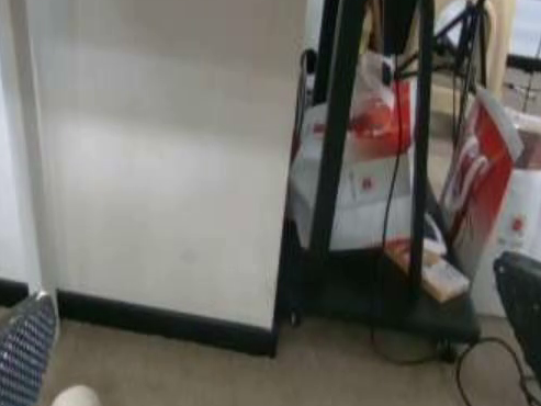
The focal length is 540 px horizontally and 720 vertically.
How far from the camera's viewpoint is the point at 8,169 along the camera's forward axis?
896 millimetres

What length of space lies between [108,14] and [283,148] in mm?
311

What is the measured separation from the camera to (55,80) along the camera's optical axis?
838mm

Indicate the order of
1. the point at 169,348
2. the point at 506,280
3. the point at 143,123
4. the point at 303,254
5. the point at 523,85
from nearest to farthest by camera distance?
the point at 506,280 → the point at 143,123 → the point at 169,348 → the point at 303,254 → the point at 523,85

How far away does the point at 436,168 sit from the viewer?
1719mm

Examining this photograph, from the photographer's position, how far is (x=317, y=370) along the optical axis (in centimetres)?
98.8

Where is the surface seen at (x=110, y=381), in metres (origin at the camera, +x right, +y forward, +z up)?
(-0.272, 0.890, -0.230)

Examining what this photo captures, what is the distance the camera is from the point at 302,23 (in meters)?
0.805

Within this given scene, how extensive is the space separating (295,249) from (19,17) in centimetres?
61.1

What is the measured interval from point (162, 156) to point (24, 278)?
34.1 centimetres

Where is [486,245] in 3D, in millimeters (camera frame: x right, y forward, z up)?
(446, 1144, -68)

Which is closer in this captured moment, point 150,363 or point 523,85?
point 150,363

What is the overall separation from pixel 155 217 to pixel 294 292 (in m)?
0.291

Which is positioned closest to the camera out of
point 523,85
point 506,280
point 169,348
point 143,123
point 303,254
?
point 506,280

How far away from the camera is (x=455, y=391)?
1.008m

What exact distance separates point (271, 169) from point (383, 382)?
0.373 metres

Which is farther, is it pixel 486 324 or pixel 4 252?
pixel 486 324

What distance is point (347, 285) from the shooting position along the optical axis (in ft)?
3.514

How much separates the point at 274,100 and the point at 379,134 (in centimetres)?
27.4

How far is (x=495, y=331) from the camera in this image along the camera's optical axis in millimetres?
1157

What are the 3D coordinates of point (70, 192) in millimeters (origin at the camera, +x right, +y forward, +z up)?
(-343, 906, 12)

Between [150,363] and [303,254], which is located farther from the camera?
[303,254]

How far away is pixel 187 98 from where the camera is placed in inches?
33.27
